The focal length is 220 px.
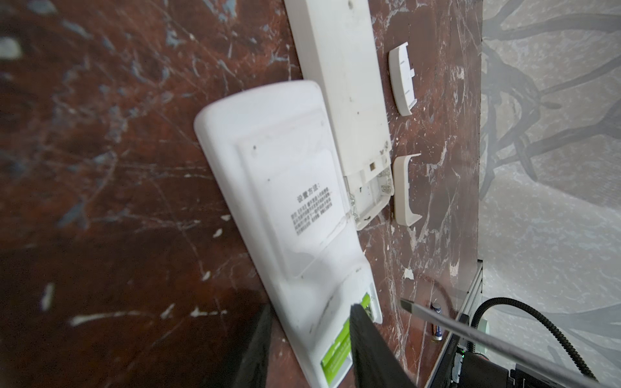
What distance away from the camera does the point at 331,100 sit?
10.3 centimetres

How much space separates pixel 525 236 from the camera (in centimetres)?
48.6

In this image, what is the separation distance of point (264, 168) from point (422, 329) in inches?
10.81

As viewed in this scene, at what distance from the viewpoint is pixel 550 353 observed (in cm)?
48.3

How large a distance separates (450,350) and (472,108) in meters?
0.391

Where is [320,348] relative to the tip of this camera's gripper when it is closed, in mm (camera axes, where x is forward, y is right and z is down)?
(4, 6, 15)

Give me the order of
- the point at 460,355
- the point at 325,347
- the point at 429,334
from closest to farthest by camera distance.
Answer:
the point at 325,347 < the point at 429,334 < the point at 460,355

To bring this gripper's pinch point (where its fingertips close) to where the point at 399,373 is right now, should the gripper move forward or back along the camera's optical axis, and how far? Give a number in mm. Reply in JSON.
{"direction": "back", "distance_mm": 35}

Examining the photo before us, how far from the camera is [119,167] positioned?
6.2 cm

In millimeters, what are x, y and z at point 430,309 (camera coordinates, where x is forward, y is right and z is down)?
(251, 140, 126)

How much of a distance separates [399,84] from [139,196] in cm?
17.8

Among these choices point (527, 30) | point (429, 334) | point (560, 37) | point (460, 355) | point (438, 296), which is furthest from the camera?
point (527, 30)

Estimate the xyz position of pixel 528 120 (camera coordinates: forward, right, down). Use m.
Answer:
(0.459, 0.463, -0.143)

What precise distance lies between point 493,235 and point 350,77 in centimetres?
61.2

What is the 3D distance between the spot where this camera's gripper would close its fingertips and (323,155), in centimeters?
6.7

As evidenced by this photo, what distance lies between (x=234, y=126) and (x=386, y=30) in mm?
164

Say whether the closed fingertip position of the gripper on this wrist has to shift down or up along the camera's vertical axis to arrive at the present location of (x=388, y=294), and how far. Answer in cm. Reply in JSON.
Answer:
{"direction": "down", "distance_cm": 3.0}

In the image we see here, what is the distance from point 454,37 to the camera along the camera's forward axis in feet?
1.006

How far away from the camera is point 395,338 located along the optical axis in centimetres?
19.7

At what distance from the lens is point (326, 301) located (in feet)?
0.332

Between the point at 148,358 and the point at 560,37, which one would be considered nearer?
the point at 148,358

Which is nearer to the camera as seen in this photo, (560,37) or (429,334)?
(429,334)

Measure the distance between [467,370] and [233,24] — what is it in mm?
443

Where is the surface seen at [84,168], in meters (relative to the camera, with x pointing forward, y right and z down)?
(0.057, -0.059, -0.006)

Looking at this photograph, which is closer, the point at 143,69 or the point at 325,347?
the point at 143,69

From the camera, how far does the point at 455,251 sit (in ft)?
1.144

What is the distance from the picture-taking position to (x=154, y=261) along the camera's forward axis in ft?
0.224
